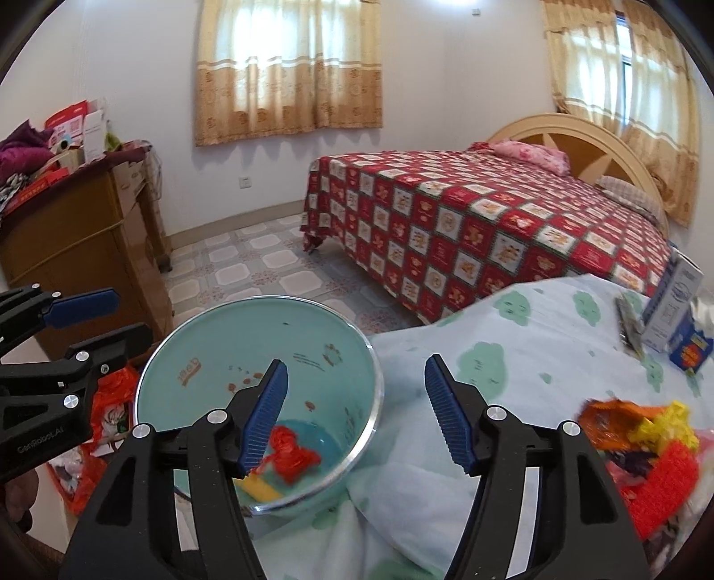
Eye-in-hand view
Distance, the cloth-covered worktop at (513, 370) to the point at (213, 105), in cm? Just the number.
203
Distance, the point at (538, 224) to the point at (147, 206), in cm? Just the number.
177
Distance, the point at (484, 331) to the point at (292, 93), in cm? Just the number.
209
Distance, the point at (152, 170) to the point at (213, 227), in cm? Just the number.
68
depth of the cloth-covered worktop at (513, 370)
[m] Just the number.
0.19
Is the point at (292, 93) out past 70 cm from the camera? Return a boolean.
true
